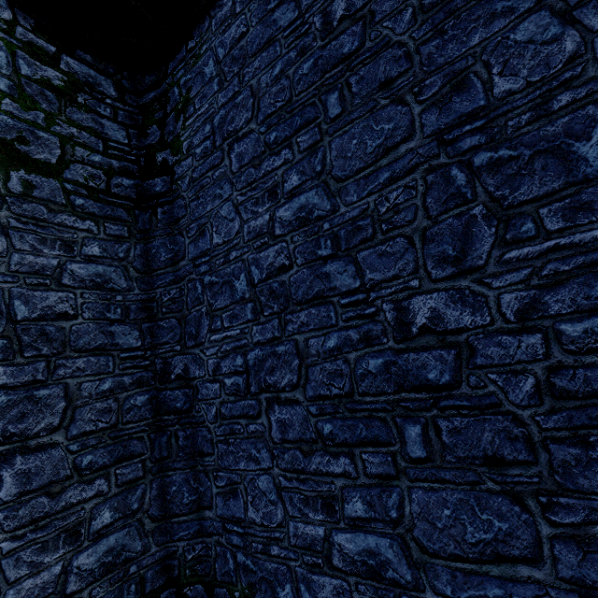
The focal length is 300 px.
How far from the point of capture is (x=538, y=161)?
2258 millimetres

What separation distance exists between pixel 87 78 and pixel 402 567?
308 inches

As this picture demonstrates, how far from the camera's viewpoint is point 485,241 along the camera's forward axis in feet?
7.92

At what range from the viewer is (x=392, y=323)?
2.78 metres

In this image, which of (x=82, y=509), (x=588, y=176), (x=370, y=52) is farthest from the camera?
(x=82, y=509)

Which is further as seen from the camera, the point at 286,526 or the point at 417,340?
the point at 286,526

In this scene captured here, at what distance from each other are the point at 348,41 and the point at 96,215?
162 inches

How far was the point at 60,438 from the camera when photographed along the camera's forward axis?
3502 mm

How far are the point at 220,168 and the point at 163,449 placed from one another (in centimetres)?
410

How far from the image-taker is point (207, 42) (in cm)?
472

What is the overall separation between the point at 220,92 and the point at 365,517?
5.65 metres

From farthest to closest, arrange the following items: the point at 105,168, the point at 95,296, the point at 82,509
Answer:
the point at 105,168
the point at 95,296
the point at 82,509

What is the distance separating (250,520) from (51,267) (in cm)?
403

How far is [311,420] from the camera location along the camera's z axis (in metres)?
3.19

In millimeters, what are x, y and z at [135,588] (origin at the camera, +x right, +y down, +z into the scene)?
(-2030, 3580, 3701)

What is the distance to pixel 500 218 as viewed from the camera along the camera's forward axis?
237 centimetres

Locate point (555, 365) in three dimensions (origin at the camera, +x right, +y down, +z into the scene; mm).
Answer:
(1820, 474, 2121)

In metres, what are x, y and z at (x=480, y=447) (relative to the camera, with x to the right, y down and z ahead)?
(1.42, 1.16, 2.33)

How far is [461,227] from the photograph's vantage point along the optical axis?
2520 millimetres

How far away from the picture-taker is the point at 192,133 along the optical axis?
4781 mm

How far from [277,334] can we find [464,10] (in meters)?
3.53

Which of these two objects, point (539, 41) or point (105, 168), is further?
point (105, 168)

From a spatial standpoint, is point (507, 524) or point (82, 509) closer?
point (507, 524)
